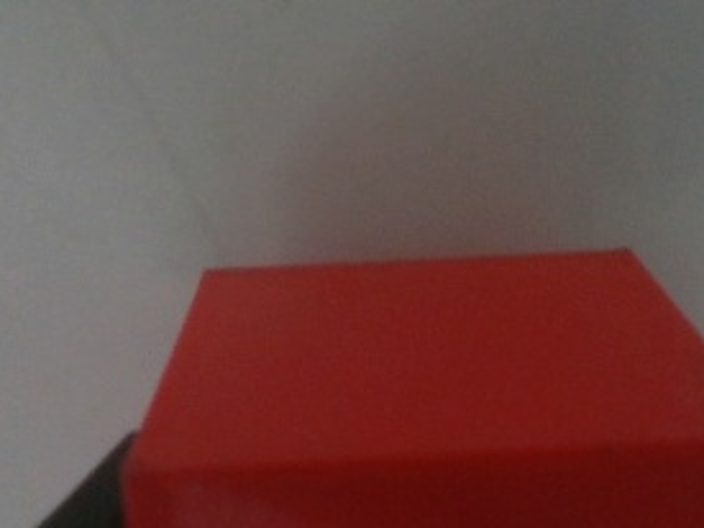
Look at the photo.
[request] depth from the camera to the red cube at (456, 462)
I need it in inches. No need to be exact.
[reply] approx. 4 in
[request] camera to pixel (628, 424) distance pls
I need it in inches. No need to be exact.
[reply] approx. 4 in
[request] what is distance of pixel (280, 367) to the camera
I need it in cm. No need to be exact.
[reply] approx. 11 cm
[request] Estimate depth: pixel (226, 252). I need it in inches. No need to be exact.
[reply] approx. 6 in
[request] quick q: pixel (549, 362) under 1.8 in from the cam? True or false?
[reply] false
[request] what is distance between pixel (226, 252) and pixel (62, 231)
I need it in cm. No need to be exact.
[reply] approx. 2 cm
